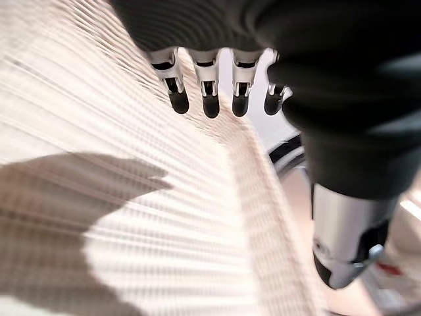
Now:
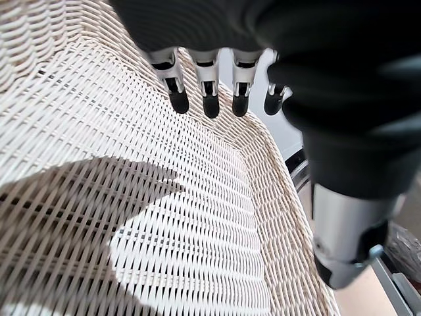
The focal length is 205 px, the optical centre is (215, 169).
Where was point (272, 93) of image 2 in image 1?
on the gripper
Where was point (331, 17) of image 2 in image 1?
on the gripper
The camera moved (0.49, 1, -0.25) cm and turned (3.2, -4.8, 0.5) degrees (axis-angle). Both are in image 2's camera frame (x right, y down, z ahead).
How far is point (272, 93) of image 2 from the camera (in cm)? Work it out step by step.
In image 1: it moves with the camera, so can't triangulate
Estimated depth: about 14.5 cm
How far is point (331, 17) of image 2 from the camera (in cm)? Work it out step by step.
In image 1: it moves with the camera, so can't triangulate
Estimated depth: about 4.2 cm
